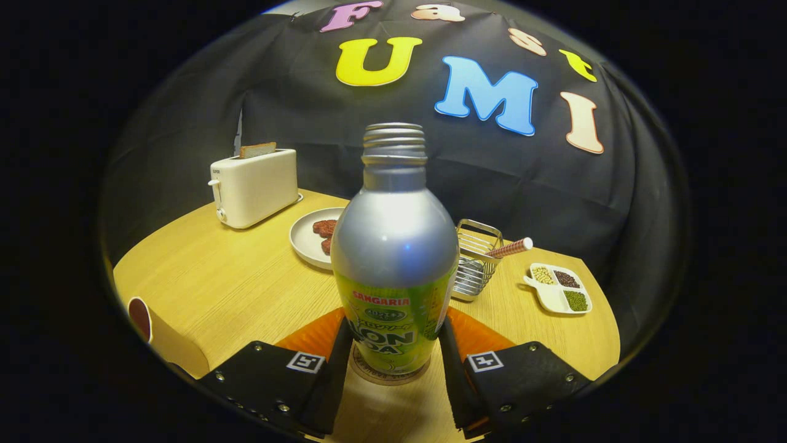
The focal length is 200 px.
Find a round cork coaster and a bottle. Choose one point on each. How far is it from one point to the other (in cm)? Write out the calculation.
Round cork coaster: pixel (372, 376), depth: about 14.3 cm
Bottle: pixel (395, 243), depth: about 7.3 cm
Offset across the image: about 15.8 cm
Depth offset = 14.3 - 7.3 = 7.0 cm
Total distance = sqrt(offset across the image^2 + depth offset^2) = sqrt(15.8^2 + 7.0^2) = 17.3 cm
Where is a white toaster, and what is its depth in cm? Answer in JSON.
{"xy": [253, 182], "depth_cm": 35.2}
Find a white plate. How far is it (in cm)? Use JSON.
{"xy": [304, 240], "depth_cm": 35.0}
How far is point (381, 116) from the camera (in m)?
0.552
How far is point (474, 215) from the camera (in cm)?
59.0
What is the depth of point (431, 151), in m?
0.552
